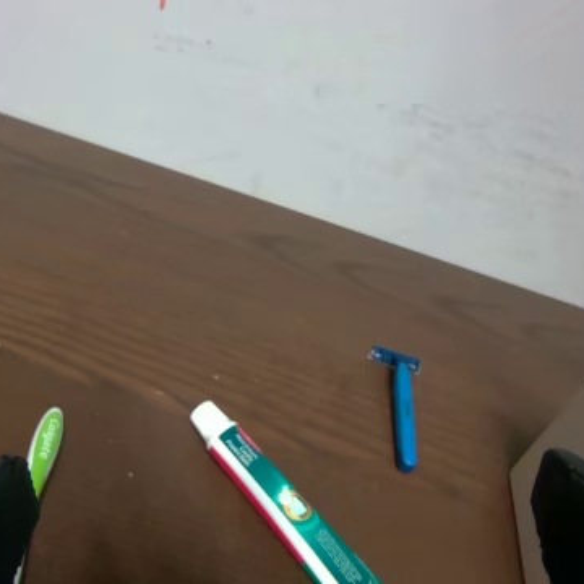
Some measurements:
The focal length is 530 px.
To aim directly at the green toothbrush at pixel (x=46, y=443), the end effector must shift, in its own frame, down.
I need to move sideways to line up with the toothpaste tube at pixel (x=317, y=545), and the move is 22 mm right.
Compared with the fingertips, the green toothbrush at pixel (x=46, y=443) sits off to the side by 112 mm left.
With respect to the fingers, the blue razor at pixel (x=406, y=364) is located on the right.
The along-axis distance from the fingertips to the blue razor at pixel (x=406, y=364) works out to 267 mm.
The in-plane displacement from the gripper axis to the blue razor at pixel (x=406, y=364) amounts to 102 mm right and 153 mm down.
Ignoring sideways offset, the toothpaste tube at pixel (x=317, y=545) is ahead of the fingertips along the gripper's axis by 104 mm.
